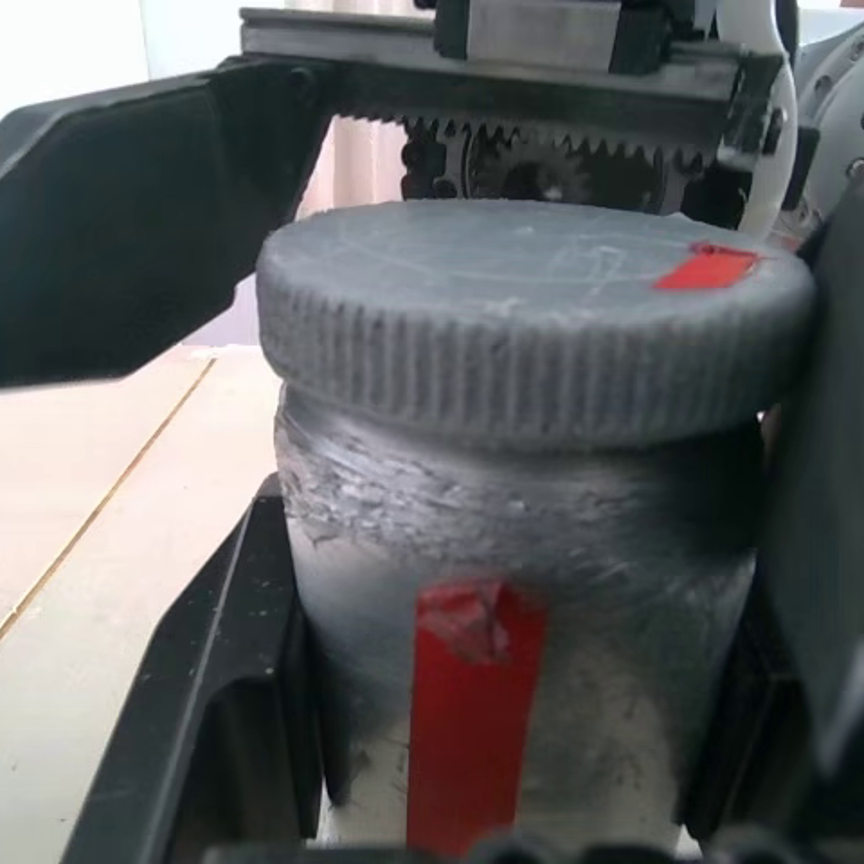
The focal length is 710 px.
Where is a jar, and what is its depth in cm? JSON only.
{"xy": [526, 594], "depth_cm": 5.4}
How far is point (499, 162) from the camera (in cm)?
9.7
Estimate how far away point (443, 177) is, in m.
0.101
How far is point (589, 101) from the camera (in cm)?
8.7
